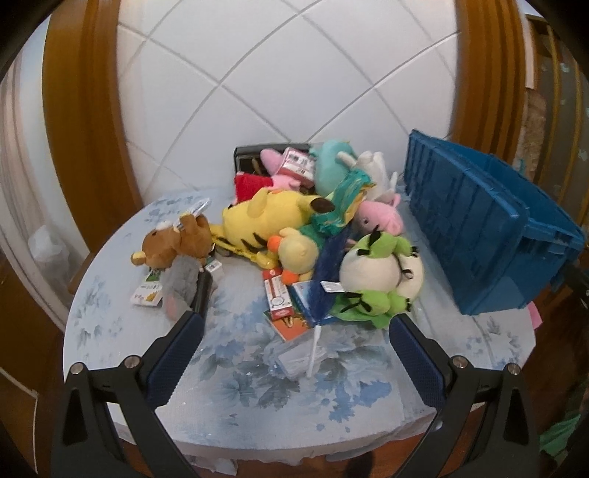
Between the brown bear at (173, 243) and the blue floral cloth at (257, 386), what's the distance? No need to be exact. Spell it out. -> thirty-three centimetres
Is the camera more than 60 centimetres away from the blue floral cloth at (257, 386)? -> no
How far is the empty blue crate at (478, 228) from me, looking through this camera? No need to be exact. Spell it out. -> thirty-two centimetres
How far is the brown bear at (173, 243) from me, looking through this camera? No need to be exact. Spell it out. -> forty-three centimetres
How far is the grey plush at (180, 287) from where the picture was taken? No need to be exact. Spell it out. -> thirty-nine centimetres
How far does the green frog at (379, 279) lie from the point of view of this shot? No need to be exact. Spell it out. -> thirty-four centimetres
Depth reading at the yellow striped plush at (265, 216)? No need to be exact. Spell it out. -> forty-eight centimetres
